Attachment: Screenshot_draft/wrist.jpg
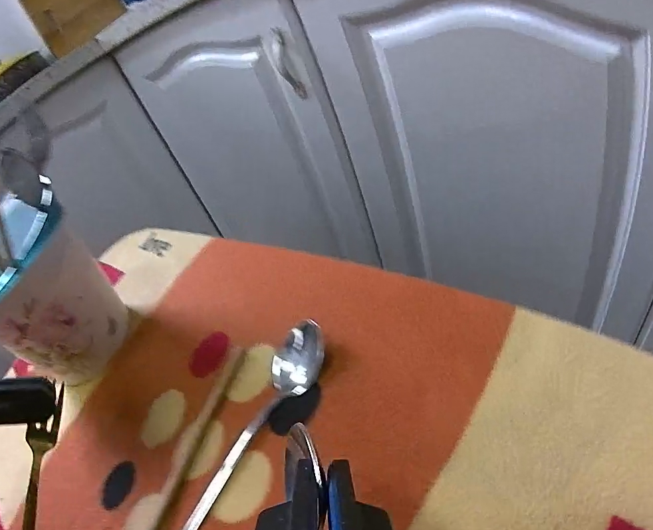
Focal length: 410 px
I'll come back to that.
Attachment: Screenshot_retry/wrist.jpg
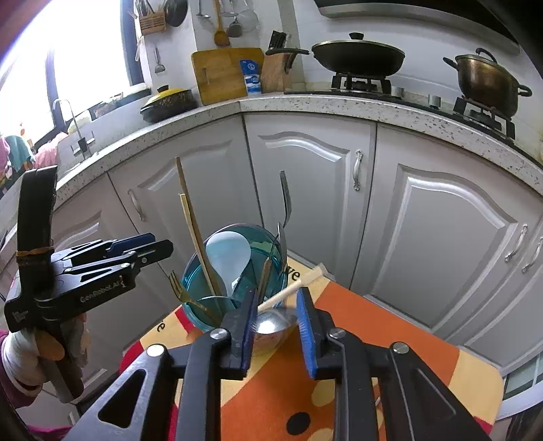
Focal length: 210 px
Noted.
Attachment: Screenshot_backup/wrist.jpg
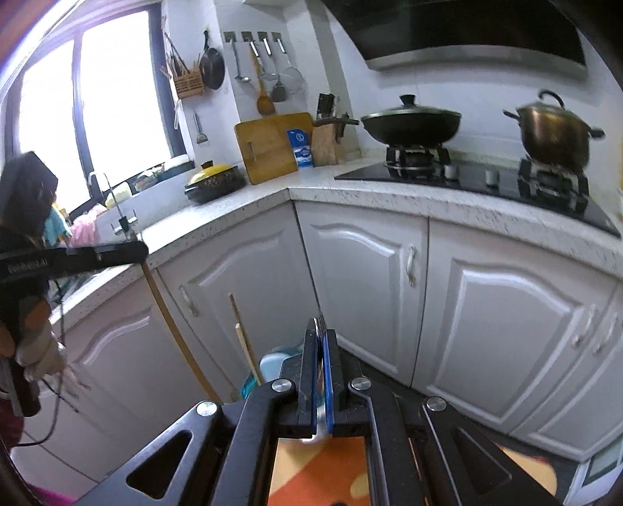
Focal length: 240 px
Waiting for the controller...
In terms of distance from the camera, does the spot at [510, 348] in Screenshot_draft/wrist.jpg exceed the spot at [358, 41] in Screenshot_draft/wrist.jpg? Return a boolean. False
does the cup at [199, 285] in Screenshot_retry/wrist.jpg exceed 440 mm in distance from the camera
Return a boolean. False
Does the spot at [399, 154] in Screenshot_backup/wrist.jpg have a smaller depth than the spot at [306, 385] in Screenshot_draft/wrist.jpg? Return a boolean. False
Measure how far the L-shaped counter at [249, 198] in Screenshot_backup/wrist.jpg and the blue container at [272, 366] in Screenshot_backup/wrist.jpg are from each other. About 541 mm.
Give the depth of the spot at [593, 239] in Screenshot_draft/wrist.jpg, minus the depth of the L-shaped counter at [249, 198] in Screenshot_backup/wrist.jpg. -268 mm.
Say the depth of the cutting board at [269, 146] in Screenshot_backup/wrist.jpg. About 900 mm.
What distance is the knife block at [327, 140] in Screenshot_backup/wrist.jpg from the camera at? About 911 mm.
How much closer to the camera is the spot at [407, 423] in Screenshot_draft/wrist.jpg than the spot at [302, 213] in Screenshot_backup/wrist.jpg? 563 mm.
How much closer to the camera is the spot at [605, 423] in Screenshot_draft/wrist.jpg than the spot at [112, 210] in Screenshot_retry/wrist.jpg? 290 mm.
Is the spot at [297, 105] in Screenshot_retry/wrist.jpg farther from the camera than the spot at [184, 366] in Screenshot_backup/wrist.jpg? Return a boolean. False
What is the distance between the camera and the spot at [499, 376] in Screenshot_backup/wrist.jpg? About 452 mm.
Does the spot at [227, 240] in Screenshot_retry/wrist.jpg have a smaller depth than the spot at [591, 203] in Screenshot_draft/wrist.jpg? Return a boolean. True
